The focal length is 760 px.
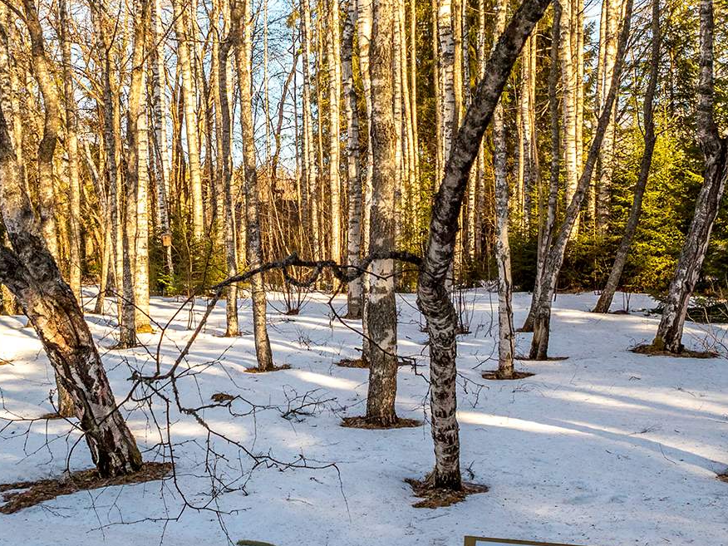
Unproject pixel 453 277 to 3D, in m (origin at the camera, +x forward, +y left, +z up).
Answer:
(13.05, -1.49, -0.06)

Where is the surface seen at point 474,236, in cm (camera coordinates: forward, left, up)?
(2153, -307, 107)

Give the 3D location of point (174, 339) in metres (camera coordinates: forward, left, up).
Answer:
(11.98, 3.03, -1.05)

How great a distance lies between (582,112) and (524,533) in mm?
16555

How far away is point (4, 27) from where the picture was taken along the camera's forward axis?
1151cm

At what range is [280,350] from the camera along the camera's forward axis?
11.5 m

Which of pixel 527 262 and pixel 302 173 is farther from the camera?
pixel 302 173

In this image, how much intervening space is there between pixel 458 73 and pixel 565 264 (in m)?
5.49

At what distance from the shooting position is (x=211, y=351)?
448 inches

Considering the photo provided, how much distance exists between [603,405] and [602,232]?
9740mm

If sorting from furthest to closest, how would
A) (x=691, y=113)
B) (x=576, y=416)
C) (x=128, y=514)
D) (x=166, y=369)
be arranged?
(x=691, y=113)
(x=166, y=369)
(x=576, y=416)
(x=128, y=514)

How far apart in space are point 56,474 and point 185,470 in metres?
0.99

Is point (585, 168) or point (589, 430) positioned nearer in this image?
point (589, 430)

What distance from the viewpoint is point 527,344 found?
11.4 m

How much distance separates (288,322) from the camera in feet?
46.6

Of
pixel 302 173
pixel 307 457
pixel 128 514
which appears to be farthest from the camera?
pixel 302 173

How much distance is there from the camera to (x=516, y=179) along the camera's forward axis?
79.4 ft

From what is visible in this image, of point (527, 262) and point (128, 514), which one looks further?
point (527, 262)

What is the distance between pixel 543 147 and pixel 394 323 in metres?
19.2

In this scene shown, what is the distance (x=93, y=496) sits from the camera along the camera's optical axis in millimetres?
5166

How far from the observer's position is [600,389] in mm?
8528

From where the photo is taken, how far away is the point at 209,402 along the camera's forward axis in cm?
811

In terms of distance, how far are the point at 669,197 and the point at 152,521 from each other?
37.3 feet
